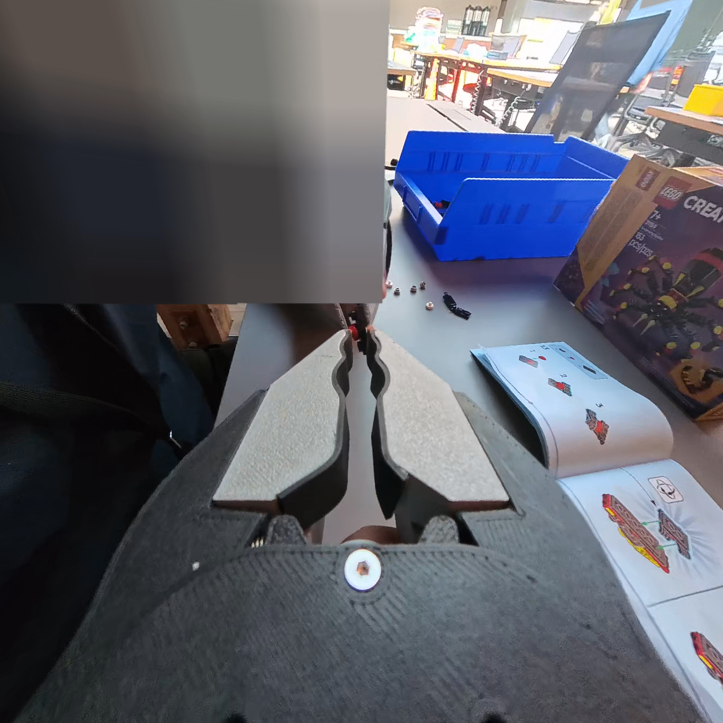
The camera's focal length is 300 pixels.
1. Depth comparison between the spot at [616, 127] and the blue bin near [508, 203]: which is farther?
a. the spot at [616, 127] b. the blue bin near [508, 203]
a
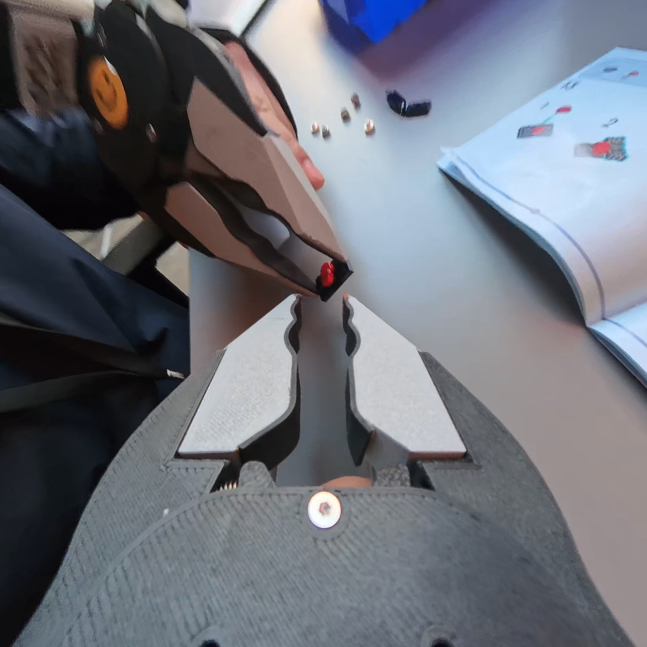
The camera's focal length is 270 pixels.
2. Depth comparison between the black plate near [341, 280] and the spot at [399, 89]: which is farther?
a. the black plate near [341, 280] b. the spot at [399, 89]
b
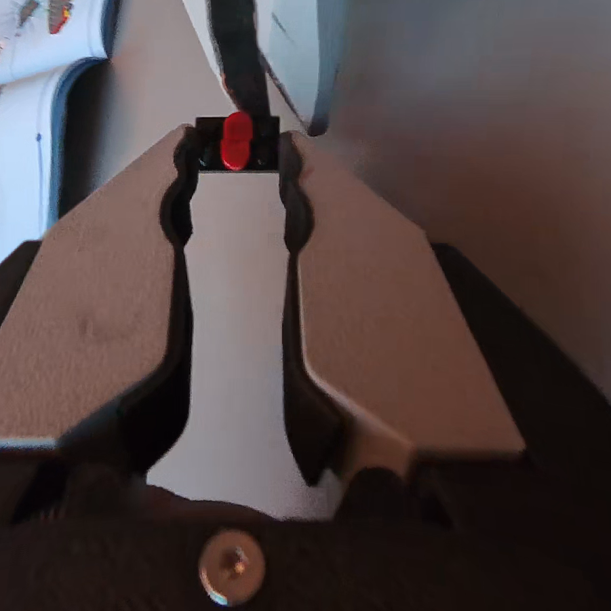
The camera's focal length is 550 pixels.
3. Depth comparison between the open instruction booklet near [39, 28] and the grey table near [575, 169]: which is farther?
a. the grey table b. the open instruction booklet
b
